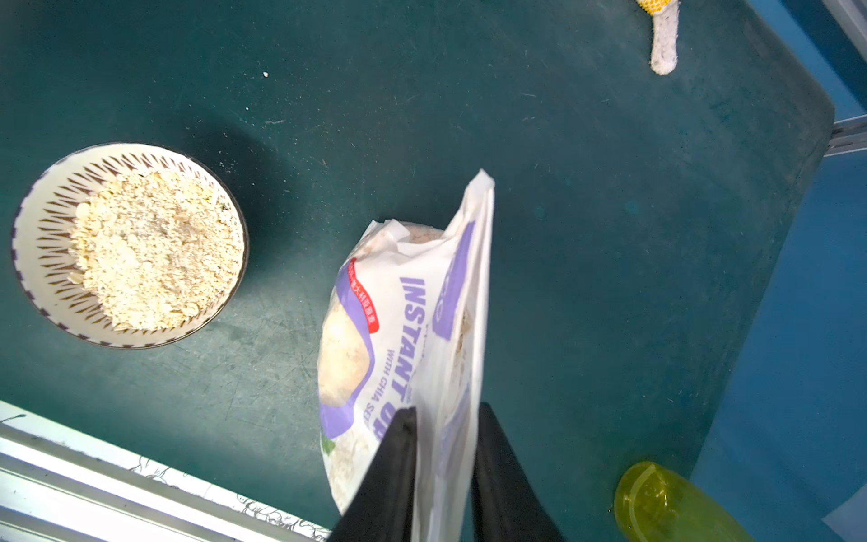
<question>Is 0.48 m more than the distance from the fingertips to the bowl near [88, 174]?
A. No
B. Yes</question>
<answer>B.</answer>
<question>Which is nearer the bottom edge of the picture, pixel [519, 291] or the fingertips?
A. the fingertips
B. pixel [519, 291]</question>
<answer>A.</answer>
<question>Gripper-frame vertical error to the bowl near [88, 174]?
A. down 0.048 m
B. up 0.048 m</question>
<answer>B.</answer>
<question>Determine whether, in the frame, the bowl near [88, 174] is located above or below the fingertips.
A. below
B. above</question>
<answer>B.</answer>
